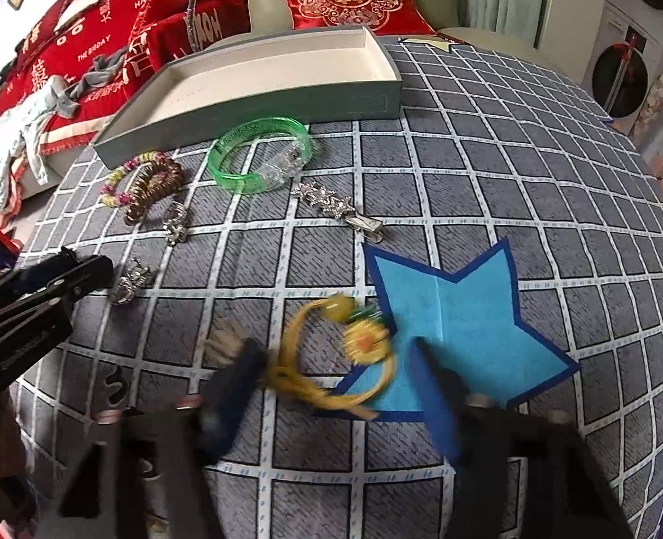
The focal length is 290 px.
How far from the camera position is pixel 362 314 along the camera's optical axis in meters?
0.133

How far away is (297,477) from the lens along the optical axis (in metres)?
0.100

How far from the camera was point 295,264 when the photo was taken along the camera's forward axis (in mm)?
151

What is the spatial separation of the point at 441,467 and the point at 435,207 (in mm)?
139

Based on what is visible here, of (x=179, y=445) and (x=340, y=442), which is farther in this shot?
(x=340, y=442)

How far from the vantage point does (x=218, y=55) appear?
302mm

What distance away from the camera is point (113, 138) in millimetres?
192

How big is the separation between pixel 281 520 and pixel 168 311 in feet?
0.399

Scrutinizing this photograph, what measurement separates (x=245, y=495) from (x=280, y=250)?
12.5cm

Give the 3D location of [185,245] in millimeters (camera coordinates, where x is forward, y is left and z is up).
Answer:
(164, 90, 15)

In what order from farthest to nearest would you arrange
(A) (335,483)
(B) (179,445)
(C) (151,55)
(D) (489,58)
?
(C) (151,55) > (D) (489,58) > (A) (335,483) > (B) (179,445)

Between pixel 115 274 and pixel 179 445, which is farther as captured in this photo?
pixel 115 274

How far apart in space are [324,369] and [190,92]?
35.0 cm

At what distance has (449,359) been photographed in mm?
121

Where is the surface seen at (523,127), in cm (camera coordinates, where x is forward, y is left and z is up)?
(20.7, -18.1, 13.4)

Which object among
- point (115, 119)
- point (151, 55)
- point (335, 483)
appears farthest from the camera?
point (151, 55)

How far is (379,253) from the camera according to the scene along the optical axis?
0.494ft

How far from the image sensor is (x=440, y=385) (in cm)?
8.3

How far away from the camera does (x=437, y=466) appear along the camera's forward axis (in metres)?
0.097

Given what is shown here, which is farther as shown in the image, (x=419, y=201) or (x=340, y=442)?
(x=419, y=201)

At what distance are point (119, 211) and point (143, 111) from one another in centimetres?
17.2

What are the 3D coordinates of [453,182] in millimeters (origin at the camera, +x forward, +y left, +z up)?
(173, -79, 57)

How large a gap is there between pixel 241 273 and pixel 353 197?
0.078 meters
